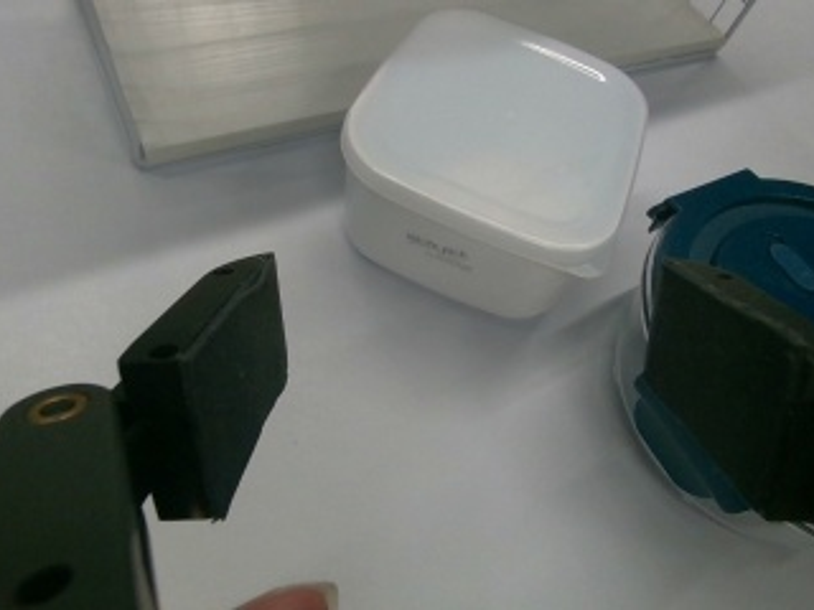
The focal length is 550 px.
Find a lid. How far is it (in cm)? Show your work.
Pixel: (494, 120)
Edge pixels: (370, 81), (629, 185)
Size in the image = √((629 − 370)² + (185 − 81)²) = 279 px
Actual size ≈ 11.1 cm
Distance from the camera = focal length × actual size / size in the image = 550 × 11.1 / 279 = 21.9 cm
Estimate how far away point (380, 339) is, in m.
0.233
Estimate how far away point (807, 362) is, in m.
0.073
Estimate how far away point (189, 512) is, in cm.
7.8
